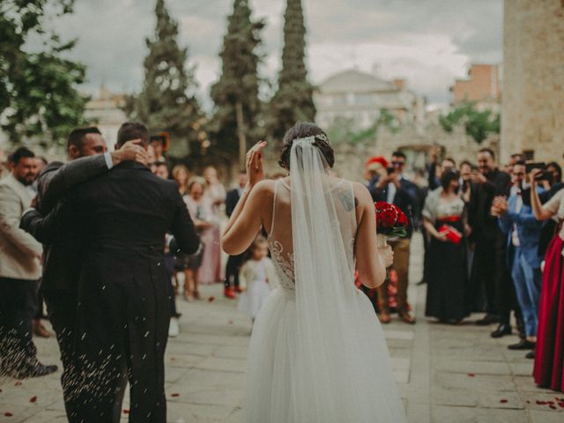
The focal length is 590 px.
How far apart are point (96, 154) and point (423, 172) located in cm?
3872

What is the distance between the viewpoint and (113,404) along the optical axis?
10.6ft

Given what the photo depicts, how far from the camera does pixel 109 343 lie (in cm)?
311

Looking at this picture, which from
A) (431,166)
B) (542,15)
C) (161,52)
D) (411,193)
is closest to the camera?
(411,193)

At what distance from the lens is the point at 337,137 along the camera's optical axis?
2480 inches

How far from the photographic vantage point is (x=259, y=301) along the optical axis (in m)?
6.73

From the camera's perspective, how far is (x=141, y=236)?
3.18 meters

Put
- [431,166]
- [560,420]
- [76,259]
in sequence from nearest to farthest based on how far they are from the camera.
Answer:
[76,259] → [560,420] → [431,166]

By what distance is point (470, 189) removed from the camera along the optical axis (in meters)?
7.97

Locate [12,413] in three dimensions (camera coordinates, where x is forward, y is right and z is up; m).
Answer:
(4.23, -1.93, -1.45)

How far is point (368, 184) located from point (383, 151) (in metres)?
35.4

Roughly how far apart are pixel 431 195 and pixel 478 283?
132 cm

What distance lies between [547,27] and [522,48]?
108cm

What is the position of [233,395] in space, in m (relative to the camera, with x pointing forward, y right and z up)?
(4.75, -0.39, -1.48)

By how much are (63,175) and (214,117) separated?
37.2 metres

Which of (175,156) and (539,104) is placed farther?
(175,156)

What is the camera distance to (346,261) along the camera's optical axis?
282 cm

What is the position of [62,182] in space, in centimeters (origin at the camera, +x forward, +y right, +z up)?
(320, -119, 16)

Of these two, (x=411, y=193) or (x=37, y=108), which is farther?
(x=37, y=108)

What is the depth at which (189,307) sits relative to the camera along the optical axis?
848 cm

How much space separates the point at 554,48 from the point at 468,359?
12.2 m

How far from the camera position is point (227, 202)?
9.68m
